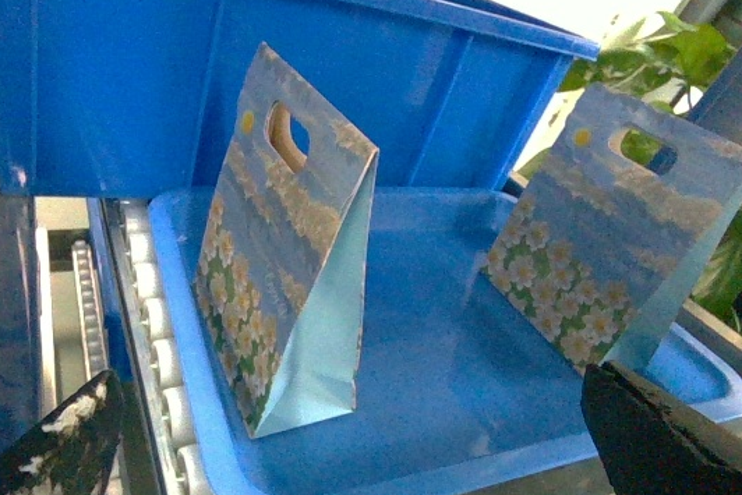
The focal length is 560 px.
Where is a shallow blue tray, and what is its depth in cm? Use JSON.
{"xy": [435, 471], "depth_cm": 24.2}
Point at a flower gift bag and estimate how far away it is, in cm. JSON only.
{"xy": [285, 250], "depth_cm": 24.6}
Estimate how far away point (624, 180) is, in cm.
33.7
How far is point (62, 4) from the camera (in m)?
0.304
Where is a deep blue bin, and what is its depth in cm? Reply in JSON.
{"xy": [198, 69], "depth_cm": 35.7}
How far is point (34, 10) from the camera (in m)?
0.299
